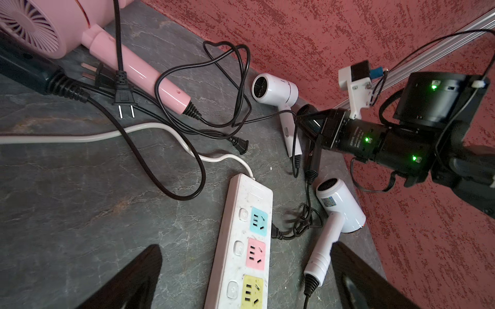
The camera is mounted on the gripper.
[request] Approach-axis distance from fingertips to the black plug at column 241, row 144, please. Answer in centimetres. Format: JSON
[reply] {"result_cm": 23.9}
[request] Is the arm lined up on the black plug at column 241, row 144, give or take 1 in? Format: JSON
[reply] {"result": false}
